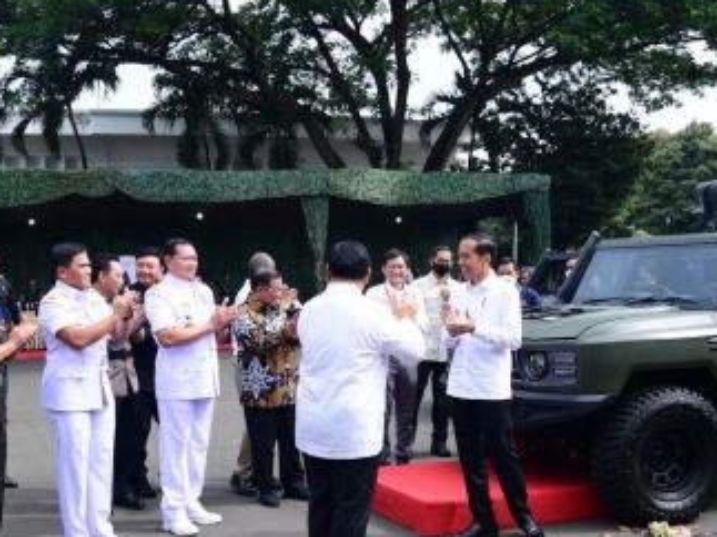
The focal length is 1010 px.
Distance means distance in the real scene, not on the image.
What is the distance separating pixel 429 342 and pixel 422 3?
788 inches

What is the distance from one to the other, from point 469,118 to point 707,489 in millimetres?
23379

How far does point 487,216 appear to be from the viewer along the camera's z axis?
1098 inches

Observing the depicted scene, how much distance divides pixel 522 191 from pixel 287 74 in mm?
7913

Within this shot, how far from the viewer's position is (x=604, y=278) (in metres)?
7.63

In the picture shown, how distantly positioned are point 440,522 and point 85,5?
19046mm

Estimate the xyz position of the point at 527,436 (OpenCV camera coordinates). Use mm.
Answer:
(1195, 1189, 7155)

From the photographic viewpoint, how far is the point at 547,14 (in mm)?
25982

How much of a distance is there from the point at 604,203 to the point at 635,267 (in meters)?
24.8

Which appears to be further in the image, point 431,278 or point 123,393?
point 431,278

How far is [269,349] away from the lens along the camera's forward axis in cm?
713

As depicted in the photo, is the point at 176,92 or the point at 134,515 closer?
the point at 134,515

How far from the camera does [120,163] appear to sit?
3380 cm

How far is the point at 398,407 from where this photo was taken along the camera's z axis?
8423 mm

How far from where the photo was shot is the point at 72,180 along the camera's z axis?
21.1 metres

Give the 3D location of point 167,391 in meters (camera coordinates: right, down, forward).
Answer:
(-1.24, 0.80, 6.52)

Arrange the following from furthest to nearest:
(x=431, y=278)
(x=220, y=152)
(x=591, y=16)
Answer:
(x=220, y=152), (x=591, y=16), (x=431, y=278)

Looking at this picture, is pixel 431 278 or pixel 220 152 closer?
pixel 431 278

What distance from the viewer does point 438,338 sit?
8.61 m

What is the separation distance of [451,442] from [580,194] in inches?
893

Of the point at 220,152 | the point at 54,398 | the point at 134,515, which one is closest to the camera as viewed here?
the point at 54,398

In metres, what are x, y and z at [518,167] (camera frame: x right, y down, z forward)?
(4.94, -3.11, 31.60)

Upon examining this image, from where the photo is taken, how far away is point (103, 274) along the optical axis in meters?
6.80
